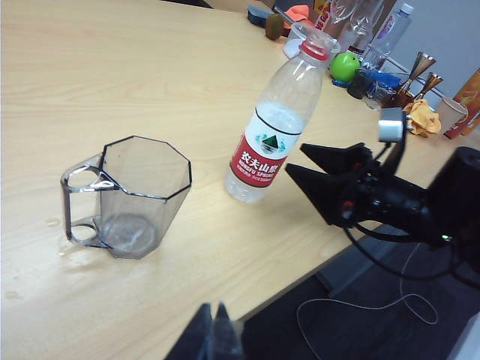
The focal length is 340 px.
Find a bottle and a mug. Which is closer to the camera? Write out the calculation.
Bottle: at (289, 99), depth ≈ 37.7 cm
Mug: at (142, 184), depth ≈ 34.2 cm
Comparison: 34.2 < 37.7
Closer: mug
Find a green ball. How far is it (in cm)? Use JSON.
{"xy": [343, 65], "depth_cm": 94.9}
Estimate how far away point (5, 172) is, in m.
0.362
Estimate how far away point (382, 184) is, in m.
0.395
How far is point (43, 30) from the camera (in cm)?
58.6
